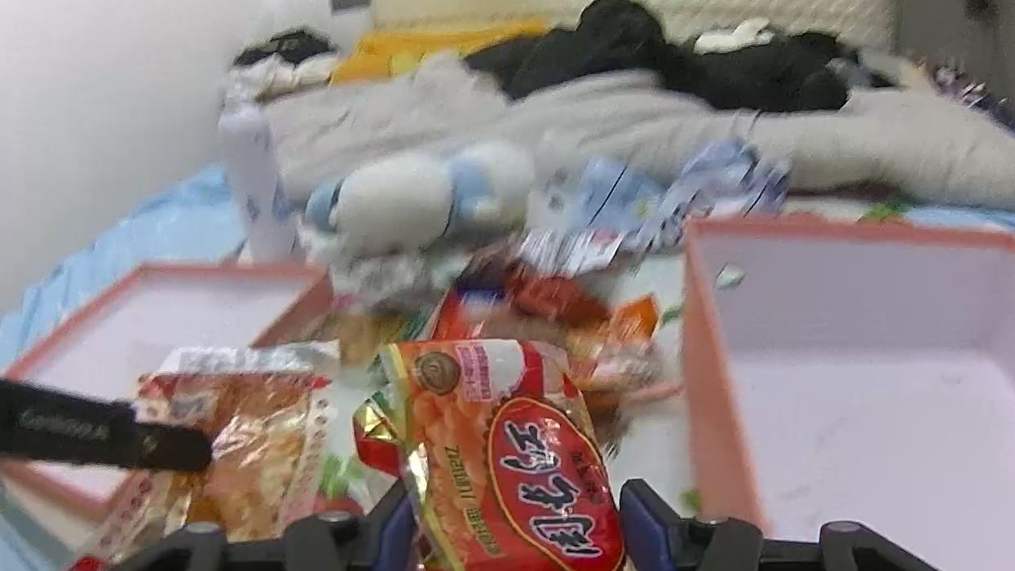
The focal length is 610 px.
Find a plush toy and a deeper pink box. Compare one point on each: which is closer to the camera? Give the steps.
Plush toy: at (407, 201), depth ~ 61.0 cm
Deeper pink box: at (923, 385), depth ~ 41.1 cm
Depths: 41.1 < 61.0
Answer: deeper pink box
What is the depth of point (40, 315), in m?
0.664
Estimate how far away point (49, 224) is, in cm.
119.1
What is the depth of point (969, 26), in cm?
143.6
